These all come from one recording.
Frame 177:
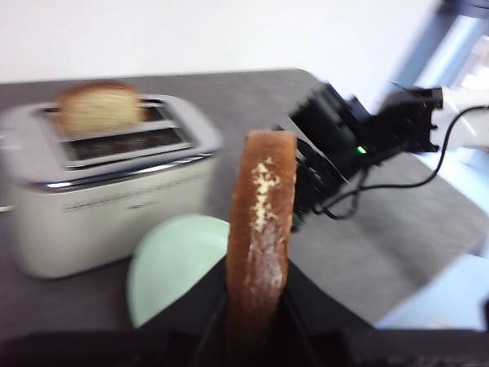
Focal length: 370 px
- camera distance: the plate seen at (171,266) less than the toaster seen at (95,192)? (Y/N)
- N
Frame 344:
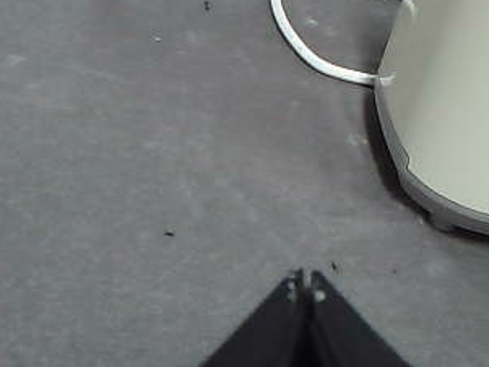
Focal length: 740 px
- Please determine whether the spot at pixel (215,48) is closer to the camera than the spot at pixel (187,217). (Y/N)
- N
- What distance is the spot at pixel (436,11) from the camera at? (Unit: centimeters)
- about 33.2 centimetres
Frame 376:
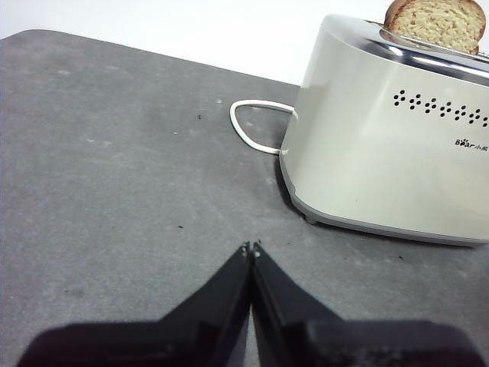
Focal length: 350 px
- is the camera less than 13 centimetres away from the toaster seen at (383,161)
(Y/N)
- N
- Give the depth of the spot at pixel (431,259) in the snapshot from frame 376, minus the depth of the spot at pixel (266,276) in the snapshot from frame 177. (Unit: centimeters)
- 26.6 centimetres
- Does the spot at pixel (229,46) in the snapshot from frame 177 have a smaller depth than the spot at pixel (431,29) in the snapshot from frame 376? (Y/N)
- N
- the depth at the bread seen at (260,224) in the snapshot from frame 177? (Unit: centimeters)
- about 9.2 centimetres
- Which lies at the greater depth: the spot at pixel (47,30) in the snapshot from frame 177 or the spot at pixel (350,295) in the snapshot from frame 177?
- the spot at pixel (47,30) in the snapshot from frame 177
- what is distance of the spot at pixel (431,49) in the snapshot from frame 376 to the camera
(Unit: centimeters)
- about 28.5 centimetres
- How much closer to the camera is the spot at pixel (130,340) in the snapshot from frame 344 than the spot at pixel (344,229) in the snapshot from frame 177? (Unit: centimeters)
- 43.9 centimetres
